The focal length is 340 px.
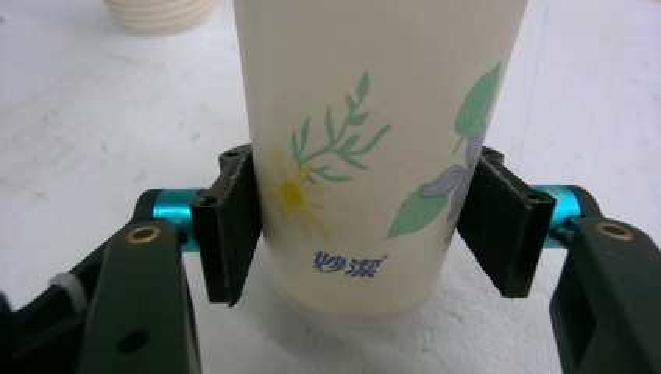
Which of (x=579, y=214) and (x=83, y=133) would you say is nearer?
(x=579, y=214)

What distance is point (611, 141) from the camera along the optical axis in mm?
165

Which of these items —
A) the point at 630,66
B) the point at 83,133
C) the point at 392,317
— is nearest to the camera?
the point at 392,317

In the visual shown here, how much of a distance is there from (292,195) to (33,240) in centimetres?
12.6

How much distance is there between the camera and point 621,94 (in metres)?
0.19

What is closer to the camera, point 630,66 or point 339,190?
point 339,190

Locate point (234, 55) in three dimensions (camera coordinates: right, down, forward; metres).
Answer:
(-0.061, -0.084, 0.216)

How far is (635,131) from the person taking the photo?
0.554ft

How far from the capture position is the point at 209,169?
0.16 meters

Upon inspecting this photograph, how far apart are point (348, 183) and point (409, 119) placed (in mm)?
17

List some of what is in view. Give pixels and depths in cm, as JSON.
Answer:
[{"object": "cup", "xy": [374, 141], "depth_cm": 6.2}]

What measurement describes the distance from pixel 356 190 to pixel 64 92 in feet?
0.69

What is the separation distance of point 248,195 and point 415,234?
4.2 centimetres

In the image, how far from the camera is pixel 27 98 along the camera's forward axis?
19.1cm

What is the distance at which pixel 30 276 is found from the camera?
12.4cm

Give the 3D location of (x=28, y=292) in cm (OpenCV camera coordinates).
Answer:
(-10.6, 3.7, 11.8)

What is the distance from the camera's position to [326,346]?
0.356 feet

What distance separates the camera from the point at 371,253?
7.8 cm
